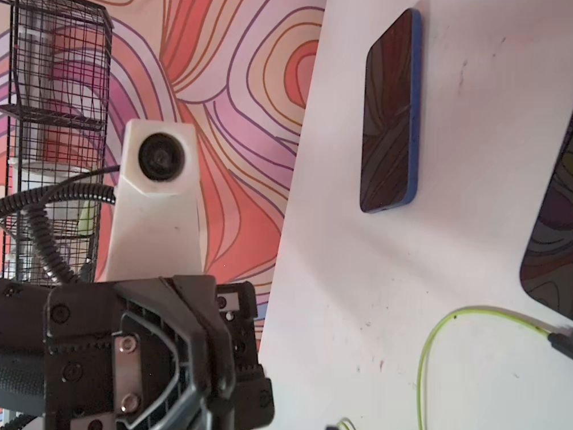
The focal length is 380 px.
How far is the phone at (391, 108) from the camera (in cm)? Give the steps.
True size ≈ 15.3 cm
Edge pixels: (387, 208), (396, 19)
Size in pixels = √((396 − 387)² + (208 − 19)²) = 189 px
Depth = focal length × true size / size in pixels = 380 × 15.3 / 189 = 30.8 cm
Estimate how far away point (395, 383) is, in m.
0.285
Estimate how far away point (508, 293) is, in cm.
20.4
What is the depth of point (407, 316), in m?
0.282
